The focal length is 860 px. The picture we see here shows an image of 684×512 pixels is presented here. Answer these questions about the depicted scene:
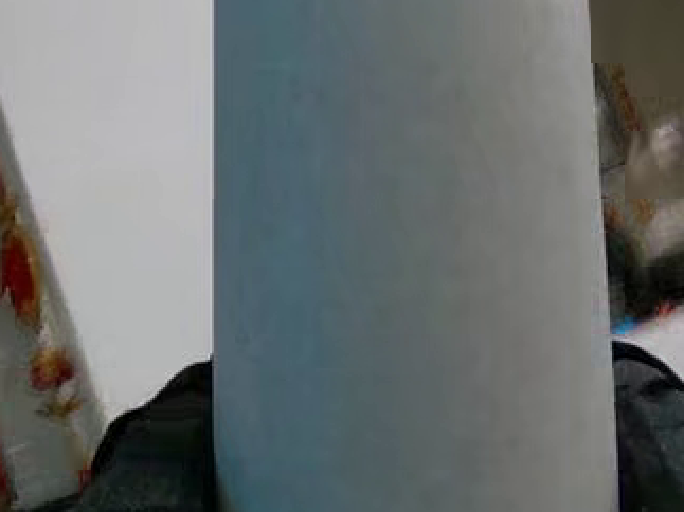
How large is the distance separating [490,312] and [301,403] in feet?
0.054

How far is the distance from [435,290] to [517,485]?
1.7 centimetres

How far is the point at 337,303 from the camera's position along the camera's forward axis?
0.218 feet

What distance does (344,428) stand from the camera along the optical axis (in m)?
0.066

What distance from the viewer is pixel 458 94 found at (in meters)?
0.067

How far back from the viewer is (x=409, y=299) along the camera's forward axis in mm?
66

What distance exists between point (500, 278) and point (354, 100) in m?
0.018

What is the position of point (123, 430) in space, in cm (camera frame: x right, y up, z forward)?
(-2.1, -1.7, 7.9)

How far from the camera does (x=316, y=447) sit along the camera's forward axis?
0.217ft

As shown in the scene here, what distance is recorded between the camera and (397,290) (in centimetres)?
6.6

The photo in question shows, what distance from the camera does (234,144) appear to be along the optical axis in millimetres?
74

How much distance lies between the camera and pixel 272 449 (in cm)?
6.8

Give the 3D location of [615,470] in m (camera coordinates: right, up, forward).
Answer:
(0.024, -0.019, 0.074)

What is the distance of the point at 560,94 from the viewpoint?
0.234ft

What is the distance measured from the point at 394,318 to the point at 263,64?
2.4 cm

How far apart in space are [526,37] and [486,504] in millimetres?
37

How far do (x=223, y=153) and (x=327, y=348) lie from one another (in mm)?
21

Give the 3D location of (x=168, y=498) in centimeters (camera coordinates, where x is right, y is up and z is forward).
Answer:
(-1.4, -2.0, 7.0)
